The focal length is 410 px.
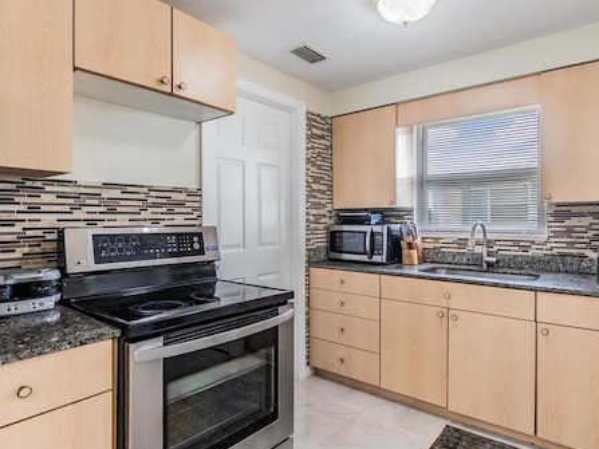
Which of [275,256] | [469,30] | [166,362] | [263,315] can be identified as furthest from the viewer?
[275,256]

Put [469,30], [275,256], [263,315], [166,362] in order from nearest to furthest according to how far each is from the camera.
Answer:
[166,362] → [263,315] → [469,30] → [275,256]

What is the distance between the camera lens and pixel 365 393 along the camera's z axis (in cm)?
277

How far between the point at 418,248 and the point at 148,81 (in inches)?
81.3

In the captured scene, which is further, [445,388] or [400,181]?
[400,181]

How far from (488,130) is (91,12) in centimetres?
240

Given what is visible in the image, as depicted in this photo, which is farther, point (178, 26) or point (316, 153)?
point (316, 153)

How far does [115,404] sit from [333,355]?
185cm

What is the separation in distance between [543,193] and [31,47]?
255cm

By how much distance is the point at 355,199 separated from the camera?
3195 mm

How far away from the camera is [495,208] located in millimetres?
2758

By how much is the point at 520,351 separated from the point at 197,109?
2.07 meters

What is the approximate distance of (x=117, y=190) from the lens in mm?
2009

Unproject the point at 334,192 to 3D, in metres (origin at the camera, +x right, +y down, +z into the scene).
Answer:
(0.29, -0.26, 3.34)

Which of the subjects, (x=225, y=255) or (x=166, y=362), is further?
(x=225, y=255)

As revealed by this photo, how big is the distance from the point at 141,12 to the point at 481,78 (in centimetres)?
203

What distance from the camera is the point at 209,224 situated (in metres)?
2.41

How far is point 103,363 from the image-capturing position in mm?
1268

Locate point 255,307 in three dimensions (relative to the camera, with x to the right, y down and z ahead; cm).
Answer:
(-18, 34, 166)

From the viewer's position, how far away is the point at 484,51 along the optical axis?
2.55m

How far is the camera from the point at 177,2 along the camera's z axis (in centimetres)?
199

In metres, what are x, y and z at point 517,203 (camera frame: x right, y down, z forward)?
(1.45, -0.14, 2.66)

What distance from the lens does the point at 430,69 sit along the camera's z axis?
2.80 metres
